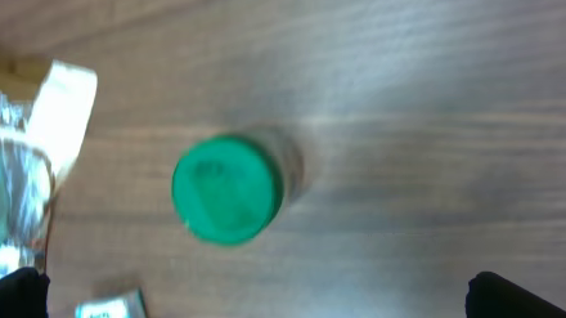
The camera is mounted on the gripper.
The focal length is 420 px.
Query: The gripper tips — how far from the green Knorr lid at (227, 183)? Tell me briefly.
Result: 151 mm from the fingertips.
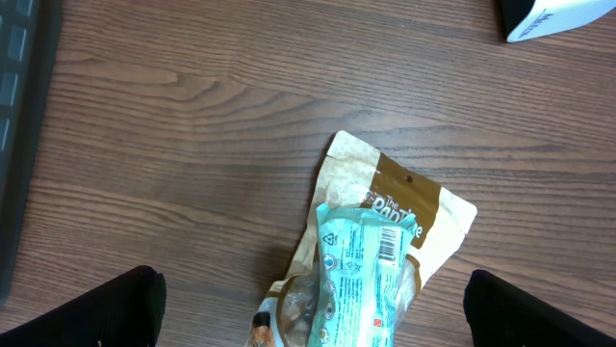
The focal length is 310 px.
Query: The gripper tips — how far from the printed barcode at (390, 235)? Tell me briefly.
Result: 163 mm from the fingertips.
